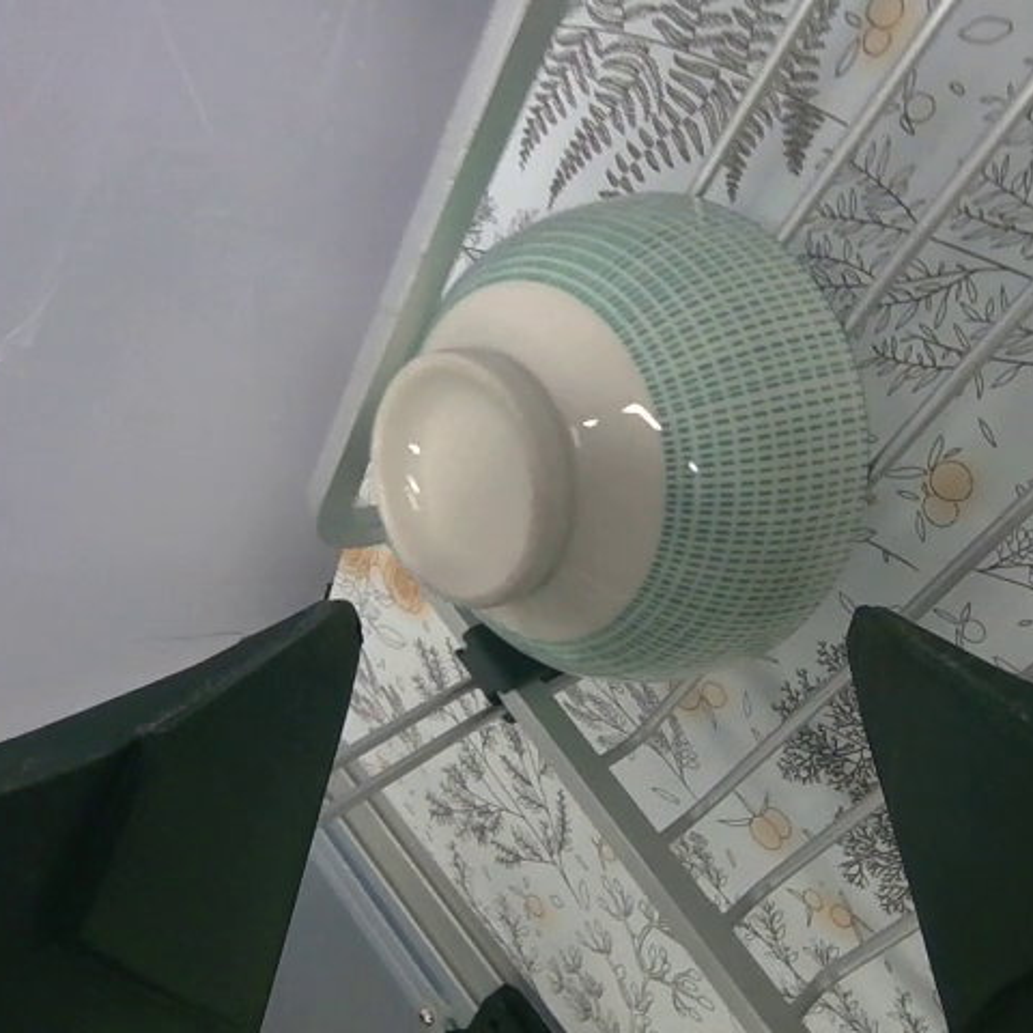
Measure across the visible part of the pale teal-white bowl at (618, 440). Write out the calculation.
True span ≈ 9.5 cm
Opposite edges: (441, 312), (843, 567)
Span in pixels = √((843 - 441)² + (567 - 312)²) = 476 px
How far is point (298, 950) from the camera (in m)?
0.48
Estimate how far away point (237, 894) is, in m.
0.10
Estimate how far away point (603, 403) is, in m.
0.15
